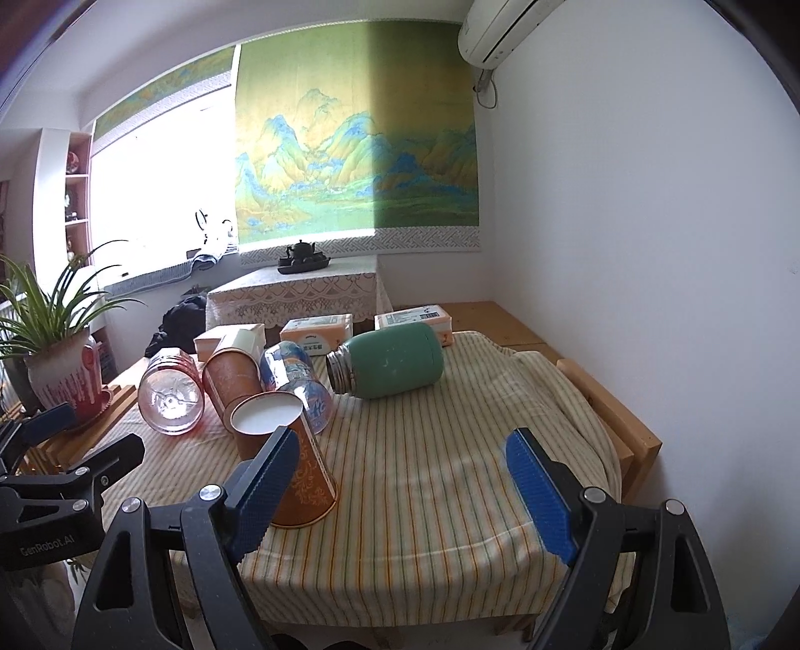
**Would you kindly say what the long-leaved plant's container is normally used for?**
Holding soil and a growing plant.

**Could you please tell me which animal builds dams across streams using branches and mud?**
The beaver

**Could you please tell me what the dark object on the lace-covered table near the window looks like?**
It looks like a dark teapot on a tray.

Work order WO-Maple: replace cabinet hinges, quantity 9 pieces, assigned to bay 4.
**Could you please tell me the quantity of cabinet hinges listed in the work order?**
9 pieces

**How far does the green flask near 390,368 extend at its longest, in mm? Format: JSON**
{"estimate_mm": 128}

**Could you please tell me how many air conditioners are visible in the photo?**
There is one air conditioner.

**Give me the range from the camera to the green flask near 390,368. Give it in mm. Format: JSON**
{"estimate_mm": 322}

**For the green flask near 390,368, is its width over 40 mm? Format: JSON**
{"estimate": true}

